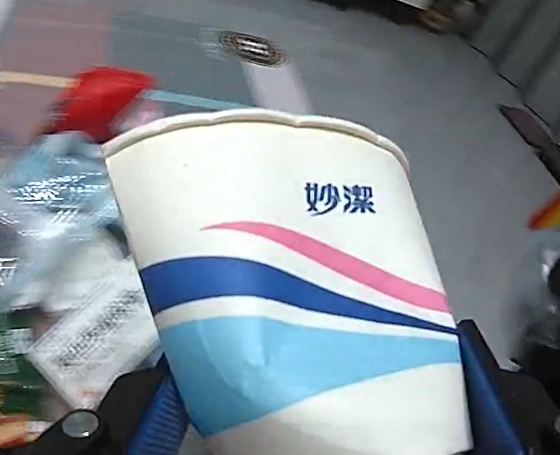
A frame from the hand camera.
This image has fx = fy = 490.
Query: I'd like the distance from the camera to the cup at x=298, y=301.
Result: 0.096 metres
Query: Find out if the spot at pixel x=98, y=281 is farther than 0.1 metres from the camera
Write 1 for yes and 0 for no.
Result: 1
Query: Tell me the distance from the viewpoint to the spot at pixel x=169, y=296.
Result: 0.096 metres
